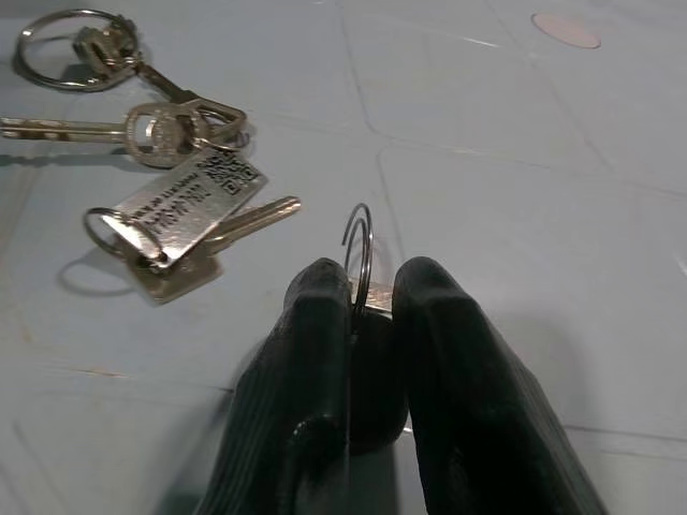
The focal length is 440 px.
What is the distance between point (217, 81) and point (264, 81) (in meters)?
0.019

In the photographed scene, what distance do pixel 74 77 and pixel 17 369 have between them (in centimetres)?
11.1

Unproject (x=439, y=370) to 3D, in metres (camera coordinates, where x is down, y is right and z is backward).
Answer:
(0.018, 0.015, -0.066)

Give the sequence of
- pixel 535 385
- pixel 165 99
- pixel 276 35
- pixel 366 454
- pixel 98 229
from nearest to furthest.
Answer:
pixel 535 385, pixel 366 454, pixel 98 229, pixel 165 99, pixel 276 35

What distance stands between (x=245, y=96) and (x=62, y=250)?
0.090 metres

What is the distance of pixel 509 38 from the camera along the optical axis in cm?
26.2

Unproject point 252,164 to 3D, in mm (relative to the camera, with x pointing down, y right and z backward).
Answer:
(-29, -30, -146)

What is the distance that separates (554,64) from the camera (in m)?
0.251

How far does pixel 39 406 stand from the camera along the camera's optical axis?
90mm

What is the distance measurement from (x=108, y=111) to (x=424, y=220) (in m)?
0.114

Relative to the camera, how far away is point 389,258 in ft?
0.433

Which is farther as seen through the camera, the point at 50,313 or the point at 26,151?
the point at 26,151

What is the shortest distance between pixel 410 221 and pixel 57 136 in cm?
11.1

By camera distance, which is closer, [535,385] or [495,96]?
[535,385]

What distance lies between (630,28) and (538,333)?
1.004ft

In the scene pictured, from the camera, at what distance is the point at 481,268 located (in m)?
0.139

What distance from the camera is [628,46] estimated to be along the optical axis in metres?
0.295

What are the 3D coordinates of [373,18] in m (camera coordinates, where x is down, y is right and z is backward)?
(-0.128, 0.017, -0.239)

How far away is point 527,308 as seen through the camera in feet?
0.436

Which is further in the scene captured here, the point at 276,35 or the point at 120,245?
the point at 276,35

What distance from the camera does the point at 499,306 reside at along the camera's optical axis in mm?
131

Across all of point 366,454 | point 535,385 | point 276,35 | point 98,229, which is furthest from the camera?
point 276,35

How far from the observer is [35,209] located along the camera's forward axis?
0.119 metres
